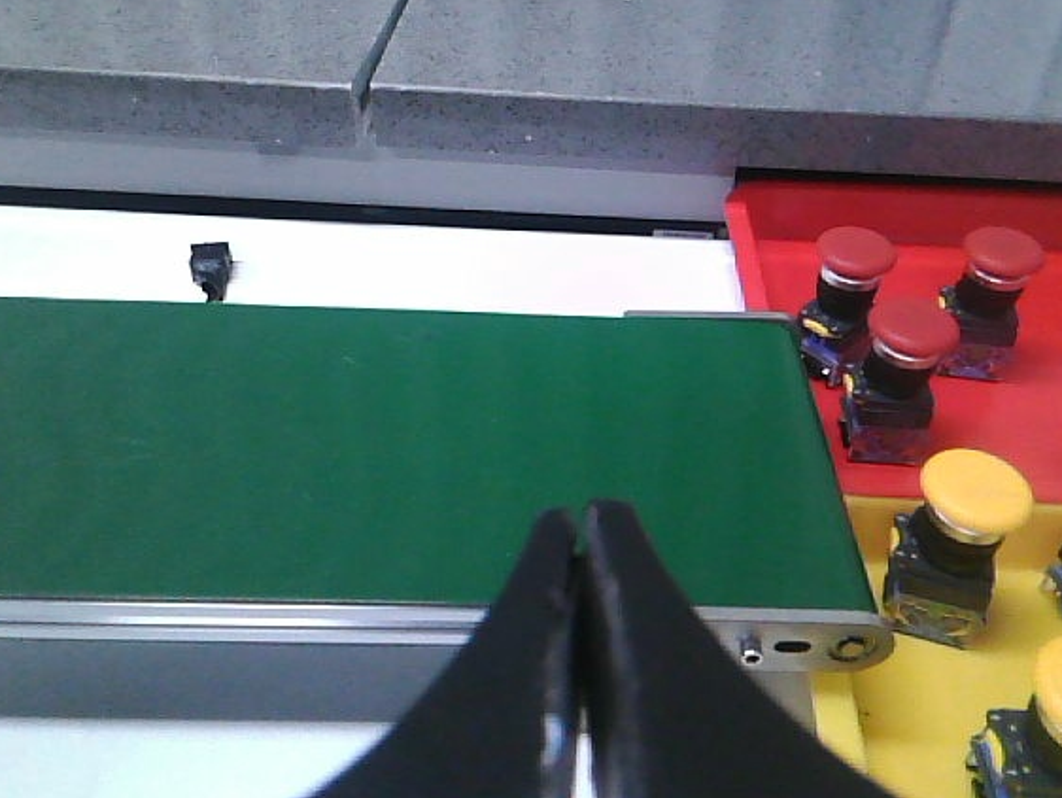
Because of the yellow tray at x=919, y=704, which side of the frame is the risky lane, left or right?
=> right
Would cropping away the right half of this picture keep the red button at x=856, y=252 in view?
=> no
